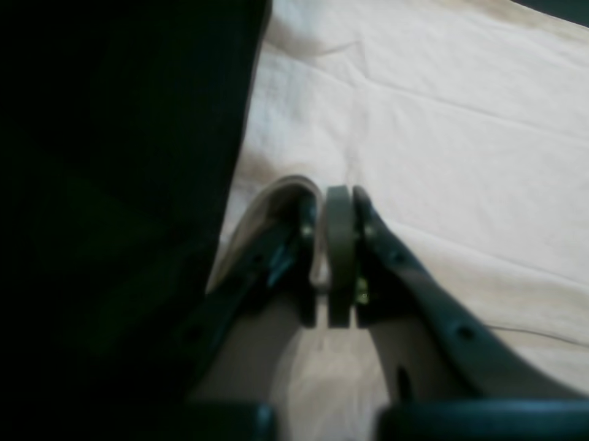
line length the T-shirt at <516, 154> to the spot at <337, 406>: 21.3 centimetres
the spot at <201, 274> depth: 16.9 centimetres
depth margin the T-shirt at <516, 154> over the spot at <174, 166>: 5.0 centimetres
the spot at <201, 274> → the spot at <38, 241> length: 7.2 centimetres
